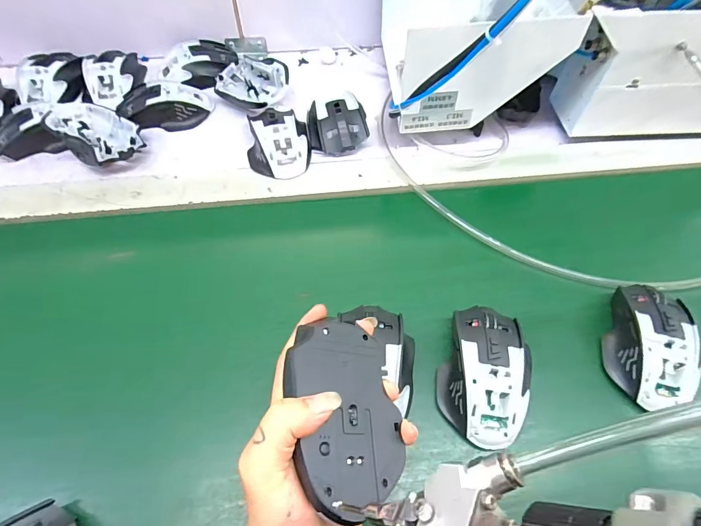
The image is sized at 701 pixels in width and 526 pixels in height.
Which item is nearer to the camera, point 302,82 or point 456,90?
point 456,90

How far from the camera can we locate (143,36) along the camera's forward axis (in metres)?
0.655

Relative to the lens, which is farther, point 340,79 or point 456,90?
point 340,79

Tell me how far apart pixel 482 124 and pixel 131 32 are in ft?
1.859

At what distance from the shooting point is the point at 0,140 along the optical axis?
1.552ft

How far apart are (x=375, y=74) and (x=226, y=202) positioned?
0.947 ft

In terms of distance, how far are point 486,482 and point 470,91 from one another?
1.325ft

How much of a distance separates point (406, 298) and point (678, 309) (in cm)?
24.7

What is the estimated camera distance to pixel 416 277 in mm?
444

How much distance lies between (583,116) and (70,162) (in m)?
0.618

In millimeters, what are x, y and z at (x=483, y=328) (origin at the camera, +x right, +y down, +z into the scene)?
(115, 57, 348)

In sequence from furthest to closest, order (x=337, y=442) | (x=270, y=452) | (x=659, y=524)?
(x=337, y=442) → (x=270, y=452) → (x=659, y=524)

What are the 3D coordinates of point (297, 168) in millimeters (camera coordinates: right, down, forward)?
(-62, -111, 473)

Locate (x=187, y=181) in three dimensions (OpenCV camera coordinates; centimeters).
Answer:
(-18.7, -9.3, 46.3)

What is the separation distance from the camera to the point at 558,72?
20.63 inches

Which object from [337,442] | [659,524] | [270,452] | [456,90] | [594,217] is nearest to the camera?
[659,524]

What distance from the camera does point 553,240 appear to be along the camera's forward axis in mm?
540

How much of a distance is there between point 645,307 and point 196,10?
755 mm

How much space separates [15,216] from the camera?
43.6 centimetres

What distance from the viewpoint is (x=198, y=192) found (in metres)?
0.456

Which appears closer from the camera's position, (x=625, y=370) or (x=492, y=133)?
(x=625, y=370)

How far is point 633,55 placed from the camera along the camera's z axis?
0.417 metres

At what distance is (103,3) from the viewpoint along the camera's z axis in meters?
0.604
